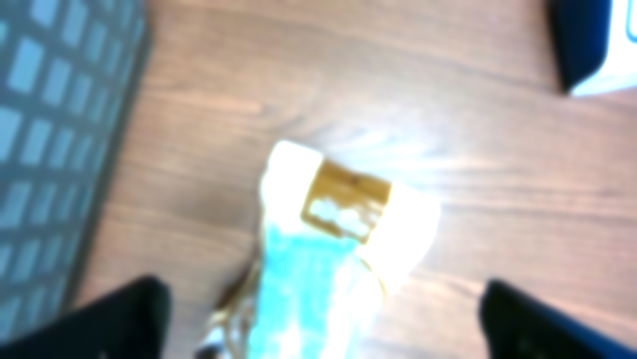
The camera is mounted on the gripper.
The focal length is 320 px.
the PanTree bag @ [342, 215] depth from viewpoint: 27.2 cm
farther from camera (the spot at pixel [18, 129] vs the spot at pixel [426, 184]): The spot at pixel [426, 184]
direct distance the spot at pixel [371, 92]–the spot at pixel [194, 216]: 20.6 cm
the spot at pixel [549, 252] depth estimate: 31.9 cm
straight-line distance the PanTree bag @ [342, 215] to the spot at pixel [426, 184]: 9.9 cm
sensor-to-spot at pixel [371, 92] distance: 31.8 cm
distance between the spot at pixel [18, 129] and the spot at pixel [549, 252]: 42.5 cm
